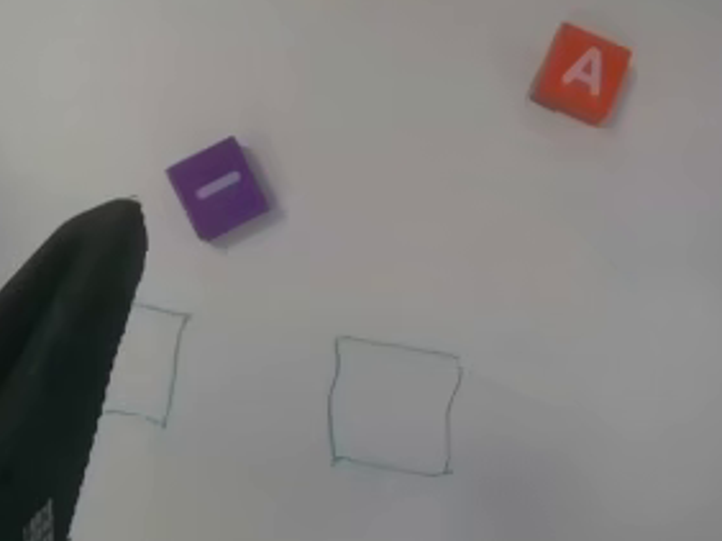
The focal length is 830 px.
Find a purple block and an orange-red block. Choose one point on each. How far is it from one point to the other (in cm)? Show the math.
Purple block: pixel (213, 180), depth ≈ 31.6 cm
Orange-red block: pixel (582, 70), depth ≈ 32.6 cm
Offset across the image ≈ 14.9 cm
Depth offset = 32.6 - 31.6 = 1.0 cm
Distance = sqrt(offset across the image^2 + depth offset^2) = sqrt(14.9^2 + 1.0^2) = 14.9 cm
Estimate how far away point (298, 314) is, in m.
0.33
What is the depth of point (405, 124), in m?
0.34
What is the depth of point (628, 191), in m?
0.34
